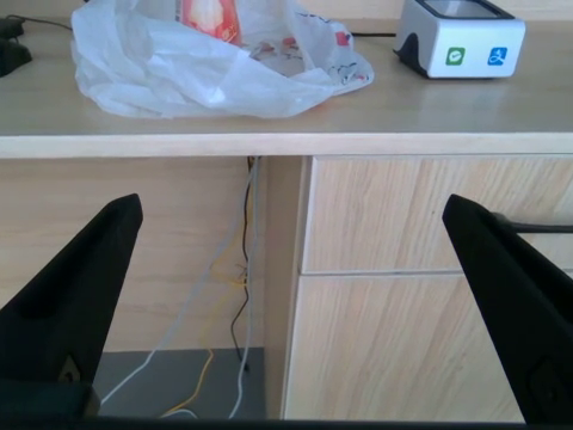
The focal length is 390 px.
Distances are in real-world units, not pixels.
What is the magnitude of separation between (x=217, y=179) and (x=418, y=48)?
49.6 cm

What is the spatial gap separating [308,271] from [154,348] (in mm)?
925

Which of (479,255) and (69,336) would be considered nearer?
(69,336)

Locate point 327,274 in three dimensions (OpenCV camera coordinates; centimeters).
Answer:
(4.4, 6.6, 43.8)

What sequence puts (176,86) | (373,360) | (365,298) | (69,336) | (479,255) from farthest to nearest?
(373,360), (365,298), (176,86), (479,255), (69,336)

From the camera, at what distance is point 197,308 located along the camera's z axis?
1.087 metres

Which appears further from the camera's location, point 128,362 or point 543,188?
point 128,362

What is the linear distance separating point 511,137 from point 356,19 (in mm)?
464

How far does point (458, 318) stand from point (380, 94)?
31.1 centimetres

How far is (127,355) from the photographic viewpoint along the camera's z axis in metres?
1.137

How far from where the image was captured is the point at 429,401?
2.093ft

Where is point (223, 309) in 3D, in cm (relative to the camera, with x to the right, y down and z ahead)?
(-18.4, 27.2, 109.6)

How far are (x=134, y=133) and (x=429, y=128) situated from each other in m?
0.250

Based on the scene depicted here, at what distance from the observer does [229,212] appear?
0.877m

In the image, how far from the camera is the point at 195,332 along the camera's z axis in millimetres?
1134

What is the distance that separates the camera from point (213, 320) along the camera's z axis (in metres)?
1.120

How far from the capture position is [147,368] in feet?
3.653

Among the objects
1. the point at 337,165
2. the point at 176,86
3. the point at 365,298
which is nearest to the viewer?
the point at 176,86

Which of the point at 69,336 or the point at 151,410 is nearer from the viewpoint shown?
the point at 69,336

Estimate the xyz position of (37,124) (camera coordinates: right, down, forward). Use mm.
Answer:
(-214, -77, 318)

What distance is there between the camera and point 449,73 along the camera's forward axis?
1.415 feet

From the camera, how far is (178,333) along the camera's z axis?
3.721ft

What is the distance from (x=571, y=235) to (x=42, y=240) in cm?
101.7
